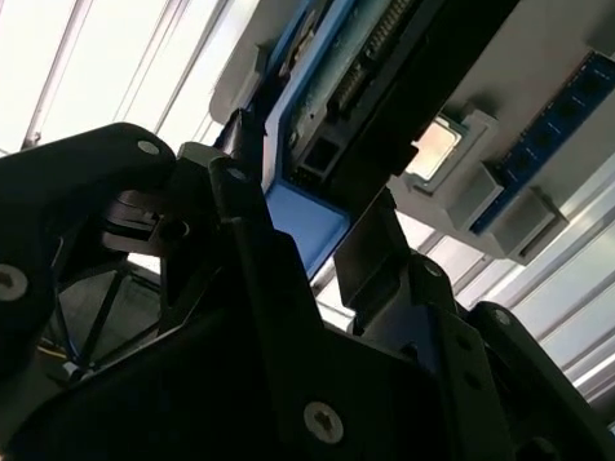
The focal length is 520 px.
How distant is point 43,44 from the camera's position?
251mm

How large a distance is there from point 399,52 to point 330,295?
0.841 ft

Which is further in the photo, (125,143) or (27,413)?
(125,143)

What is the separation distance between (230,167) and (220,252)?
29 millimetres

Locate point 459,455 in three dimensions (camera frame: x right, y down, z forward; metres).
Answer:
(0.020, 0.030, 0.072)

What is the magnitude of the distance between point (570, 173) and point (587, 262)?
0.078 metres

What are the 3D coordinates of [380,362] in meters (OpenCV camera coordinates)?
(0.012, 0.022, 0.090)

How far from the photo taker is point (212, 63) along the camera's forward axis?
0.260 metres

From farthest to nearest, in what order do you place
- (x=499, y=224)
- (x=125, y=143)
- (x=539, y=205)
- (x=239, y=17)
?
(x=499, y=224)
(x=539, y=205)
(x=239, y=17)
(x=125, y=143)

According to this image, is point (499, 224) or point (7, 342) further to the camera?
point (499, 224)

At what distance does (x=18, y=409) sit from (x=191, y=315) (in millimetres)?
36

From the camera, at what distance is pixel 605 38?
0.245 m

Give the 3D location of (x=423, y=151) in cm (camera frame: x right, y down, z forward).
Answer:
(6.0, -4.2, 27.2)

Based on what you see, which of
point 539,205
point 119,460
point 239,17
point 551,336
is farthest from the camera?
point 551,336

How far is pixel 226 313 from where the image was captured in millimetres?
83

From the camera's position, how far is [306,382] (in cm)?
6.9

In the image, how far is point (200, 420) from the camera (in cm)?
6.6

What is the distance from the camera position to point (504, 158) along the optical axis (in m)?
0.285

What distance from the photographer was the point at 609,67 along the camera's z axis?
244mm

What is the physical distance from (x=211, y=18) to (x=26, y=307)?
0.219 metres

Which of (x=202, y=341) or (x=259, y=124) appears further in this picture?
(x=259, y=124)

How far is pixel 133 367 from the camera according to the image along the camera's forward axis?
0.067 m
